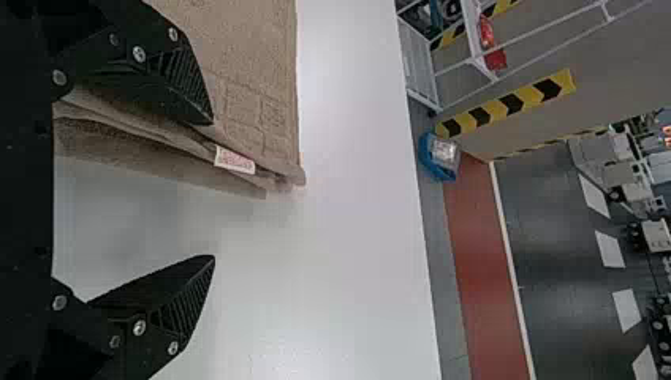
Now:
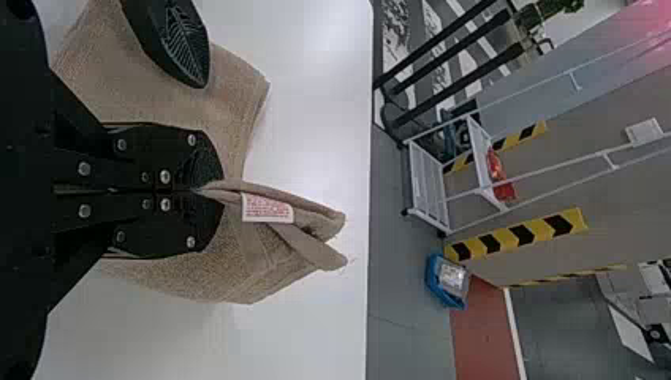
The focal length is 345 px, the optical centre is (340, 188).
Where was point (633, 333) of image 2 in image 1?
[597, 195]
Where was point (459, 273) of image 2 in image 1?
[451, 147]
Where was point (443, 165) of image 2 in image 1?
[430, 41]
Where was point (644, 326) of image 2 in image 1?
[606, 190]
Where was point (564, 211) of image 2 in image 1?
[553, 74]
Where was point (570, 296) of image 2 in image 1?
[547, 167]
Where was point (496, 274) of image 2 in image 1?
[484, 147]
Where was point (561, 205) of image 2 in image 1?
[551, 67]
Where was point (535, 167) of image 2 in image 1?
[527, 31]
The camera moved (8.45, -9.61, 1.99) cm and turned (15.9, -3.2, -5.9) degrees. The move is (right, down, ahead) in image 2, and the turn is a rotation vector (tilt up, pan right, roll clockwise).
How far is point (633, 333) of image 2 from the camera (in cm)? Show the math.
Match in image 1: (597, 195)
Lens distortion: small
With the camera's turn undone = (597, 195) rotated by (-15.9, 3.2, 5.9) degrees = (637, 328)
Disparity in y = 328 - 333 = -5 px, too small to triangulate
Depth by eye ≈ 558.2 cm
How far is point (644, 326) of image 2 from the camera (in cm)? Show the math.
Match in image 1: (606, 190)
Lens distortion: small
With the camera's turn undone = (606, 190) rotated by (-15.9, 3.2, 5.9) degrees = (647, 323)
Disparity in x = 647 - 644 = 3 px, too small to triangulate
Depth by eye ≈ 626.1 cm
